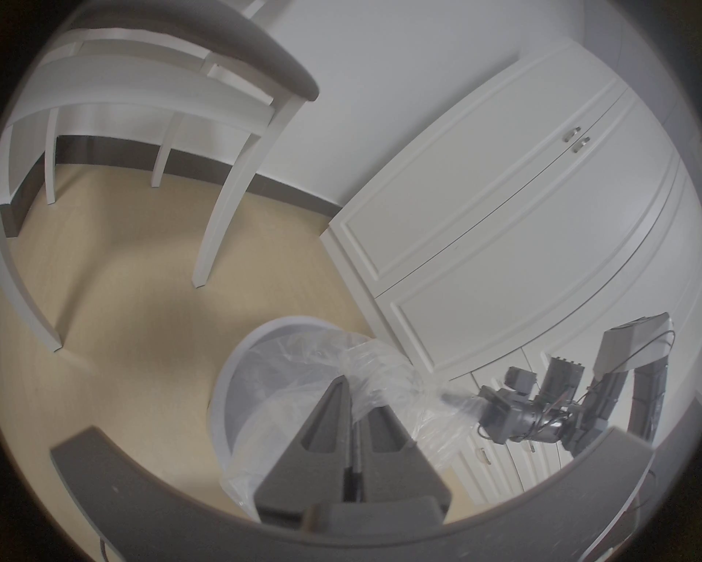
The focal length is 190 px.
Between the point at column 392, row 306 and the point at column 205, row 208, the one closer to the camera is the point at column 205, row 208.
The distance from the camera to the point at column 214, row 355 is 30.9 centimetres.
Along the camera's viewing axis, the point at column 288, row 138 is 57.8 centimetres out.
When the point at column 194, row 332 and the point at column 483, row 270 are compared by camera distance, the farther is the point at column 483, row 270.
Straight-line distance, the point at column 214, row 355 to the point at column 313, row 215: 85.8 centimetres.
